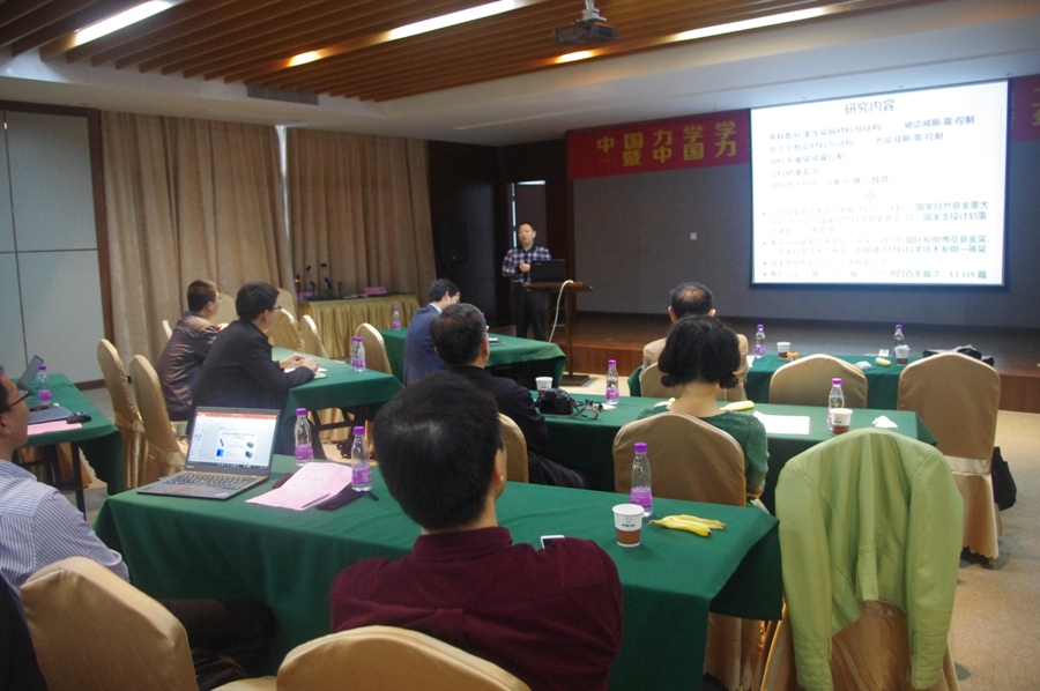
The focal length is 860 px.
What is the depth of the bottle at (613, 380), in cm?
387.7
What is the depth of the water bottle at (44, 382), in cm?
428.5
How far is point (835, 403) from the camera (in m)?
3.30
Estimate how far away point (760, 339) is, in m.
5.20
